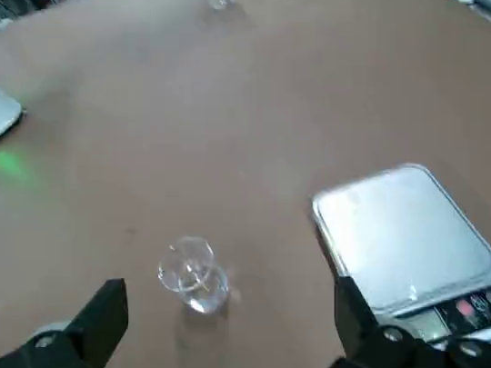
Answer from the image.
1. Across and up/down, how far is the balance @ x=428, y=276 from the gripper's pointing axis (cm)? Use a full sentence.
The in-plane displacement from the gripper axis to the balance @ x=428, y=276 amounts to 17.6cm right and 8.1cm down.
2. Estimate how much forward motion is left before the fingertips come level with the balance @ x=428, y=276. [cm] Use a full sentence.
The gripper's remaining advance to be level with the balance @ x=428, y=276 is 17.1cm.
